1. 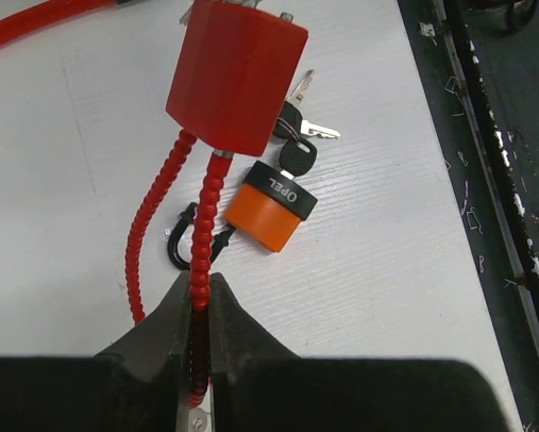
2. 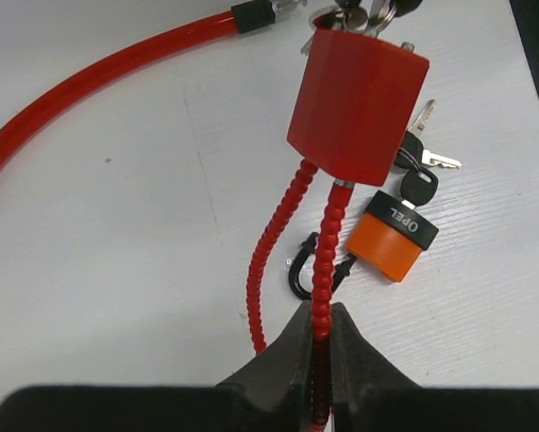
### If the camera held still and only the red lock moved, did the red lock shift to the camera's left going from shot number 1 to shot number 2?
no

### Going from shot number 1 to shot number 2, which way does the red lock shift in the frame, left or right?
right

